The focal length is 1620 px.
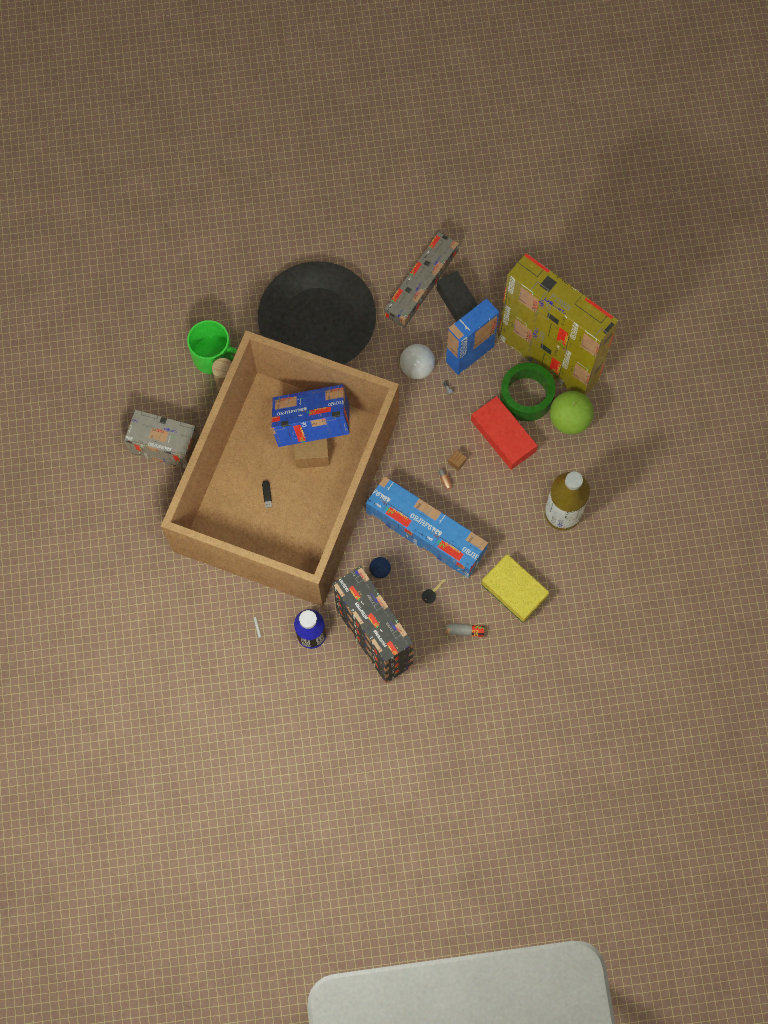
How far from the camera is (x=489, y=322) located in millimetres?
2994

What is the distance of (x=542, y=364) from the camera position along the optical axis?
3.10m

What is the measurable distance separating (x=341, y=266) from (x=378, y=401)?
319 millimetres

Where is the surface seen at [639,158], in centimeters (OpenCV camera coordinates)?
(51.4, -71.1, 325.9)

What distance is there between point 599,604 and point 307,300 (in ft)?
2.69

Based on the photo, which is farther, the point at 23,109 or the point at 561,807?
the point at 23,109

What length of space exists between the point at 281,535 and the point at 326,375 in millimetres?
311

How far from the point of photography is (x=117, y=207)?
323.7cm

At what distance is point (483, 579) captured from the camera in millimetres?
2973

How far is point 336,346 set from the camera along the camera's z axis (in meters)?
3.14

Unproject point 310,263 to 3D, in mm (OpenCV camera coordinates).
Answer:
(-144, -487, 3176)

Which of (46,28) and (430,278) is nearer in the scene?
(430,278)

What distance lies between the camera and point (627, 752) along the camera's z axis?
291.5cm

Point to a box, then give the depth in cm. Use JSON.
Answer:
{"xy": [472, 336], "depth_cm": 299.0}

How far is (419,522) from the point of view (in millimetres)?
2973

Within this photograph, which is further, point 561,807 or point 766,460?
point 766,460

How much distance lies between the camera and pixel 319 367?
2.97 metres

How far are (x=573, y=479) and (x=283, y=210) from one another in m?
0.85

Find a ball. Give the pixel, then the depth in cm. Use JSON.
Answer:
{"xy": [417, 361], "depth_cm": 306.7}
